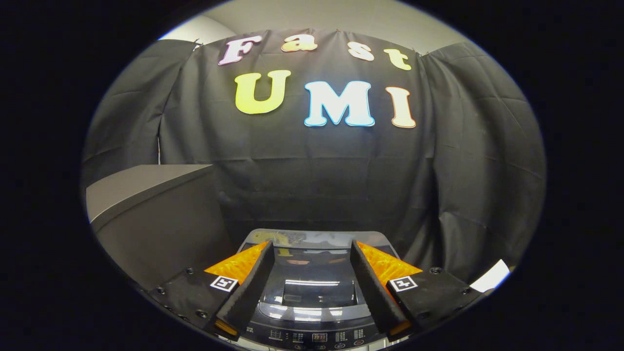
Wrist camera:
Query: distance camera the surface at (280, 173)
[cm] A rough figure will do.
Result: 79
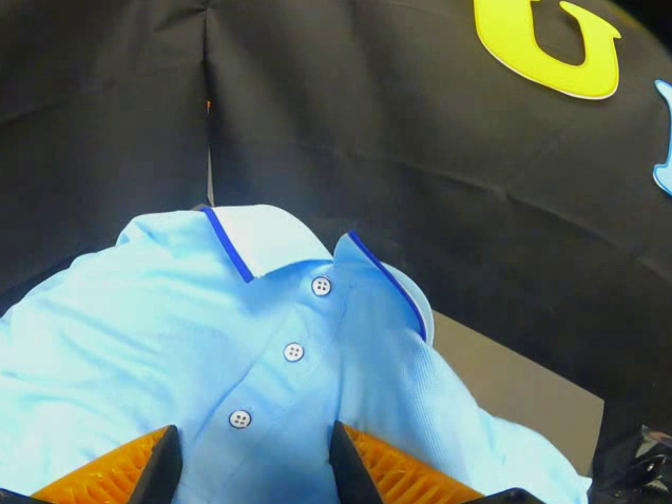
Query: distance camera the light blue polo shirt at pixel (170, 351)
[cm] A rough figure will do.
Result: 14
